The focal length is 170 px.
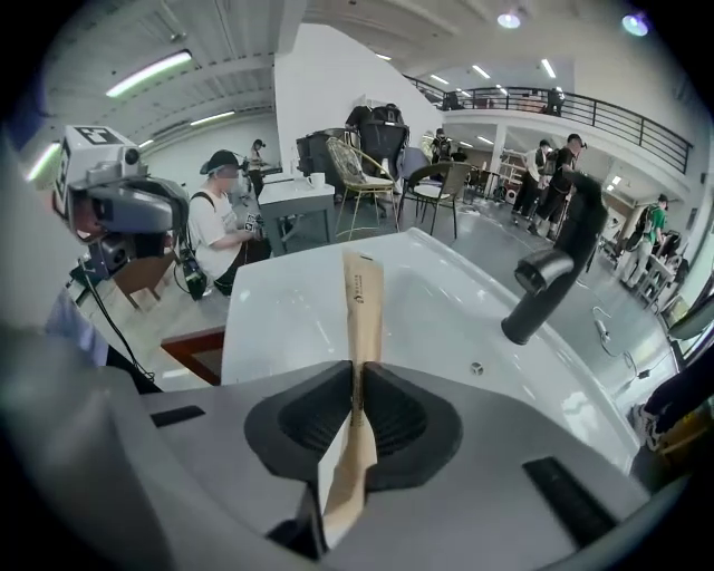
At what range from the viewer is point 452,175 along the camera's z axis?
102.0 cm

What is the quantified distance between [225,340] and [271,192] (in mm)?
1054

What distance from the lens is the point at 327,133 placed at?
183.0 cm

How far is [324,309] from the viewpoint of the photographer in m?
0.25

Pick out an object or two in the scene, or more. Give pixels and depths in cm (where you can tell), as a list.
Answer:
- glossy white rectangular ceramic sink (291, 317): 22.1 cm
- matte black angled faucet (556, 262)

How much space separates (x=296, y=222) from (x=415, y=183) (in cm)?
96.4

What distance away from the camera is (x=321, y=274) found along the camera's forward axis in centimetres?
28.7

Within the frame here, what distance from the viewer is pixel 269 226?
2.709ft

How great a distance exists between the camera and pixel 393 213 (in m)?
1.98

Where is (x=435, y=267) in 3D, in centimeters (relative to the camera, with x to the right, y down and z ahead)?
(13.8, -2.5, 29.3)

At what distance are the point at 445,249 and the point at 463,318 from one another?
165mm

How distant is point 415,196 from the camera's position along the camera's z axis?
4.303 feet

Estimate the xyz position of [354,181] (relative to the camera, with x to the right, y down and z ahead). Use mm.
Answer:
(-35, -630, 981)

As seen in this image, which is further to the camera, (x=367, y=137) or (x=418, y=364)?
(x=367, y=137)

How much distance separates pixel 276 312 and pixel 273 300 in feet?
0.08

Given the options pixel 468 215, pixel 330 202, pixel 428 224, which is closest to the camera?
pixel 330 202

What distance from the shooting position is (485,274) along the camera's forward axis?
25.7 cm

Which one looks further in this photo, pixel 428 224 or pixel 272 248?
pixel 428 224
